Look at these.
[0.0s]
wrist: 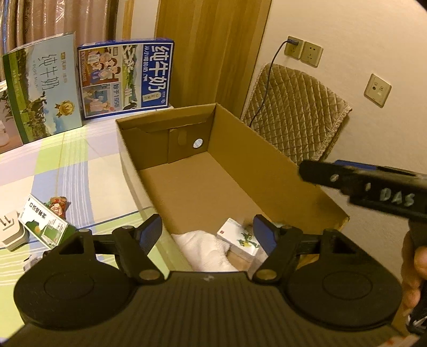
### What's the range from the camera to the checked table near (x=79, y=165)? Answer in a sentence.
Seen from the camera, the checked table near (x=79, y=165) lies at a depth of 14.8 inches.

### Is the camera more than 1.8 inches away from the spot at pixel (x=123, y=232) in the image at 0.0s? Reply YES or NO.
YES

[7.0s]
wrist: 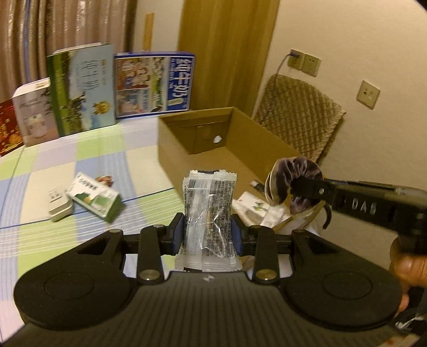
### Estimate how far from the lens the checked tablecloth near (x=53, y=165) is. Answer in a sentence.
Seen from the camera, the checked tablecloth near (x=53, y=165) lies at a depth of 16.1 inches.

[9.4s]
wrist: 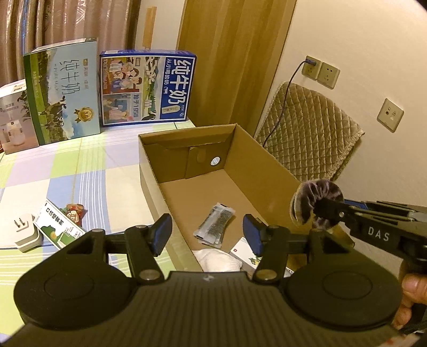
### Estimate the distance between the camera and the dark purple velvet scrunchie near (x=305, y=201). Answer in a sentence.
The camera's distance to the dark purple velvet scrunchie near (x=305, y=201) comes out to 7.0 inches.

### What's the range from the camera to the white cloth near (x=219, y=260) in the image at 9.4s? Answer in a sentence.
From the look of it, the white cloth near (x=219, y=260) in the image at 9.4s is 10.3 inches from the camera.

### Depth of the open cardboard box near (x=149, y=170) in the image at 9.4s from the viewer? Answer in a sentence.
Along the camera's viewing axis, the open cardboard box near (x=149, y=170) in the image at 9.4s is 10.8 inches out.

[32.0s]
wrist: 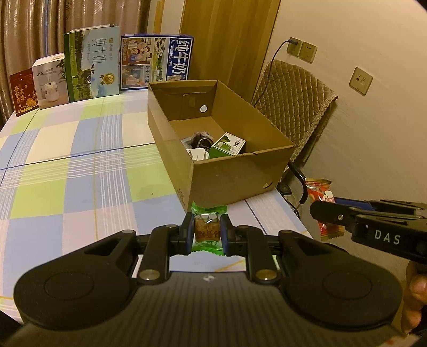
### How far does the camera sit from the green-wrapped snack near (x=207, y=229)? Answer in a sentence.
Looking through the camera, the green-wrapped snack near (x=207, y=229) is about 5.0 inches away.

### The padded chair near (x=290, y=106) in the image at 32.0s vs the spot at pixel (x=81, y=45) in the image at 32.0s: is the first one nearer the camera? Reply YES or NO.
NO

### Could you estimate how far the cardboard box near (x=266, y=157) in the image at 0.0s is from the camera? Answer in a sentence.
From the lens, the cardboard box near (x=266, y=157) in the image at 0.0s is about 12.9 inches away.

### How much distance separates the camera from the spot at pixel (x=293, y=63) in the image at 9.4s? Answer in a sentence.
The estimated depth of the spot at pixel (x=293, y=63) in the image at 9.4s from the camera is 28.8 inches.

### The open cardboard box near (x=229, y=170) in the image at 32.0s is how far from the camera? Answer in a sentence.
The camera is separated from the open cardboard box near (x=229, y=170) in the image at 32.0s by 12.1 inches.

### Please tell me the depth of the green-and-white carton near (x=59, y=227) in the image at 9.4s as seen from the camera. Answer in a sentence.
From the lens, the green-and-white carton near (x=59, y=227) in the image at 9.4s is about 9.7 inches away.

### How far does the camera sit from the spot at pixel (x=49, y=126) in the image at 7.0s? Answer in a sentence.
The spot at pixel (x=49, y=126) in the image at 7.0s lies at roughly 17.9 inches from the camera.

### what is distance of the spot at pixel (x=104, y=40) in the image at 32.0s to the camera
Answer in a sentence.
The depth of the spot at pixel (x=104, y=40) in the image at 32.0s is 19.3 inches.

